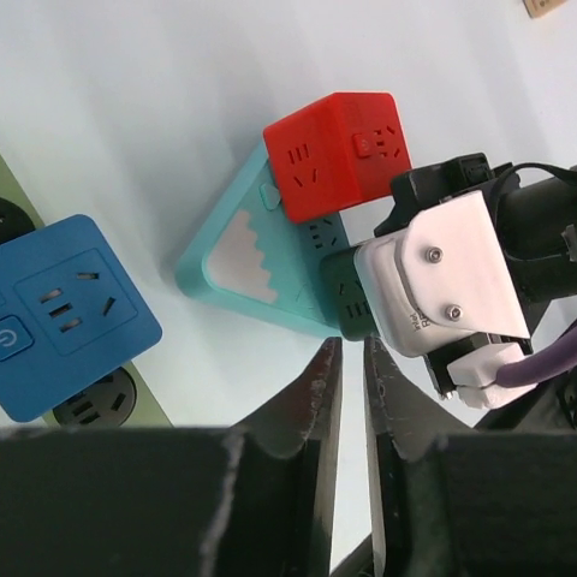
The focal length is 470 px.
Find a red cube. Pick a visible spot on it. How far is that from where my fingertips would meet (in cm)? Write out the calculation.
Where the fingertips would meet: at (350, 348), depth ≈ 14.9 cm
Red cube: at (334, 156), depth ≈ 24.7 cm
Ahead = object depth − fingertip depth = 24.7 − 14.9 = 9.8 cm
Right of the fingertips ≈ -1.0 cm
Down from the fingertips ≈ -8.9 cm
Distance = √(ahead² + right² + down²) = √(9.8² + (-1.0)² + (-8.9)²) = 13.3 cm
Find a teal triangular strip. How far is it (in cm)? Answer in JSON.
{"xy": [250, 271], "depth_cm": 27.4}
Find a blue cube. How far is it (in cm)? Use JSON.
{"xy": [58, 311], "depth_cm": 17.3}
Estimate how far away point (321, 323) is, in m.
0.305
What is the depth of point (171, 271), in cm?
28.3
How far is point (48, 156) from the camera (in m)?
0.249
